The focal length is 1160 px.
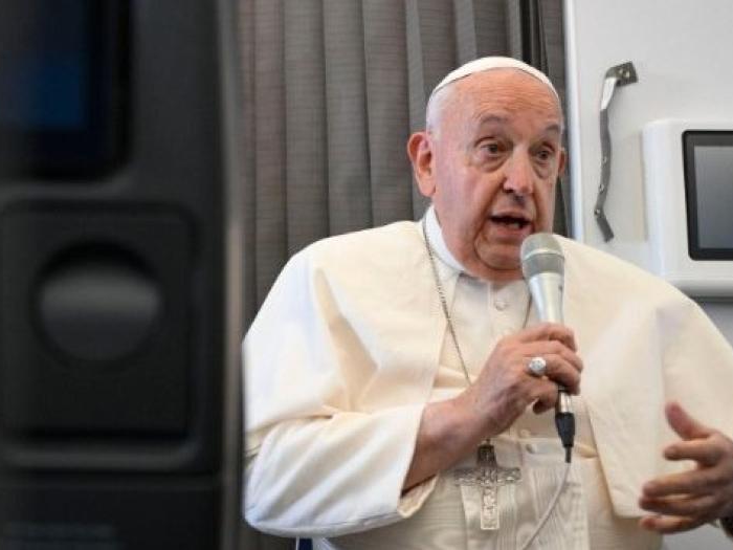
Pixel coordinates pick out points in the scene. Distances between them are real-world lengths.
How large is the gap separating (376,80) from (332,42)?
153mm

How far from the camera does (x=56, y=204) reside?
0.31 metres

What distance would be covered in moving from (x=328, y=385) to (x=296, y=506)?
0.71 feet

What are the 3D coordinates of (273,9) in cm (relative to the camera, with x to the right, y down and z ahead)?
(-24, -67, 294)

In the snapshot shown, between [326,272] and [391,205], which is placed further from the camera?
[391,205]

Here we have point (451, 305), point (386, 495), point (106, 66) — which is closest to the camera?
point (106, 66)

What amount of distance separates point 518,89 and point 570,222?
2.36ft

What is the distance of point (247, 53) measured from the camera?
293 cm

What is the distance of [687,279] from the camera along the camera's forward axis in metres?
2.63

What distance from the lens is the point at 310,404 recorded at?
6.29ft

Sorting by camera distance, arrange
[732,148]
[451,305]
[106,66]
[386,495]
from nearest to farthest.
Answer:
[106,66]
[386,495]
[451,305]
[732,148]

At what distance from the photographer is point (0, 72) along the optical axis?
31cm

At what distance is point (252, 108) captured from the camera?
9.50ft

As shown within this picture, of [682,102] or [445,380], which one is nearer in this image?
[445,380]

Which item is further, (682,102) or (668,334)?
(682,102)

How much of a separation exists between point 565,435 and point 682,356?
24.8 inches

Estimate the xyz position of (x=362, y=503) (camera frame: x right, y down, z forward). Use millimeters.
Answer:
(-6, 354, 1800)

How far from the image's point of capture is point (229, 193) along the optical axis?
1.04 feet

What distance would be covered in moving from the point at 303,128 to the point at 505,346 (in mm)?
1284

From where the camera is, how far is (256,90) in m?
2.90

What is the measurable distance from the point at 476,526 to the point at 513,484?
9 centimetres

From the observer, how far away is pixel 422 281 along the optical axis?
2.18m

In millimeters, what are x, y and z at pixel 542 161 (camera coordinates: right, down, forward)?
(324, -208, 2135)
